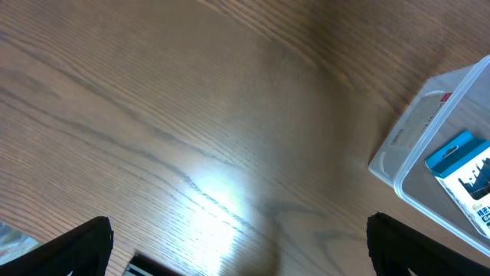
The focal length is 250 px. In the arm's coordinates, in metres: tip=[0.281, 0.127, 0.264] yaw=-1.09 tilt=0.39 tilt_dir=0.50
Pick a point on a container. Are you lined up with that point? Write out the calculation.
Container: at (448, 110)
Where the gripper would land: (247, 148)
Error right in the image ≈ 0.214 m
Error up in the image ≈ 0.053 m
Image right, in the arm's axes = (cos(yaw), sin(yaw)) = (cos(-1.09), sin(-1.09)) = (0.462, -0.887)
Image up, in the arm's axes = (-sin(yaw), cos(yaw)) = (0.887, 0.462)
Move = error right * image right + error up * image up = 0.214 * (0.462, -0.887) + 0.053 * (0.887, 0.462) = (0.146, -0.165) m
Goal = tip + move = (0.281, 0.127) + (0.146, -0.165) = (0.427, -0.038) m
Length of the move = sqrt(0.146^2 + (-0.165)^2) = 0.220 m
Lined up (within 0.02 m)? 0.220 >= 0.02, so no
